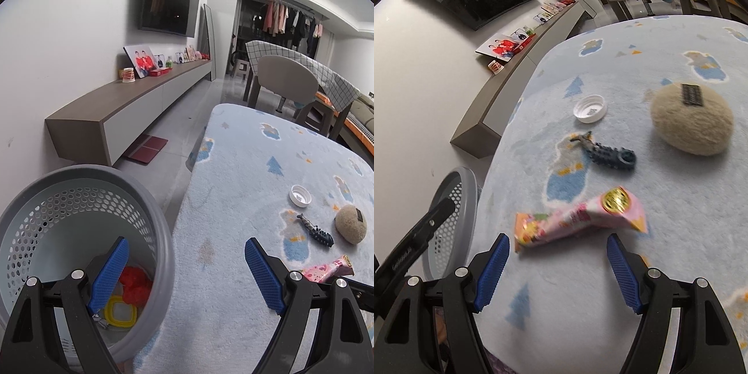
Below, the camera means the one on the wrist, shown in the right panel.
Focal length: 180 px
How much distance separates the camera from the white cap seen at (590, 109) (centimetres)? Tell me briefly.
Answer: The white cap seen at (590, 109) is at a depth of 19.8 cm.
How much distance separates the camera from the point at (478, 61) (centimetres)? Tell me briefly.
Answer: The point at (478, 61) is at a depth of 83.4 cm.
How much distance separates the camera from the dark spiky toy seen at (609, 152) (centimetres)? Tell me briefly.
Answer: The dark spiky toy seen at (609, 152) is at a depth of 14.8 cm.
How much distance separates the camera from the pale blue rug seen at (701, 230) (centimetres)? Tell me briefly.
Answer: The pale blue rug seen at (701, 230) is at a depth of 9.4 cm.
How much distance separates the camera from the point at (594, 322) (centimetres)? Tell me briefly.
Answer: The point at (594, 322) is at a depth of 10.6 cm.
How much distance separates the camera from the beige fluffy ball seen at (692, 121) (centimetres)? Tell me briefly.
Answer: The beige fluffy ball seen at (692, 121) is at a depth of 9.2 cm.
